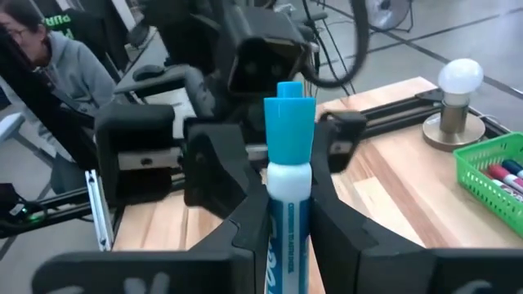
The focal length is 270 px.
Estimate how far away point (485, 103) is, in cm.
182.2
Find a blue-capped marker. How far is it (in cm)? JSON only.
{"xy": [511, 166], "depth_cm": 41.4}
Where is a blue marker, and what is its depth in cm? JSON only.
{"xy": [289, 109], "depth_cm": 8.6}
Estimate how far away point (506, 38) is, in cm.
242.5
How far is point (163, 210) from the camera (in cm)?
52.7
